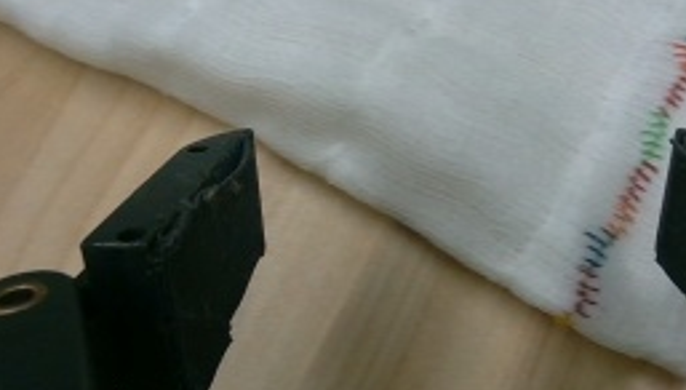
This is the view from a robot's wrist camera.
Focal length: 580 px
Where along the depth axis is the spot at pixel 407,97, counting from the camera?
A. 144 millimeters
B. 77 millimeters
A.
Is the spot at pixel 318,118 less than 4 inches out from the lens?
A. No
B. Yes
A.
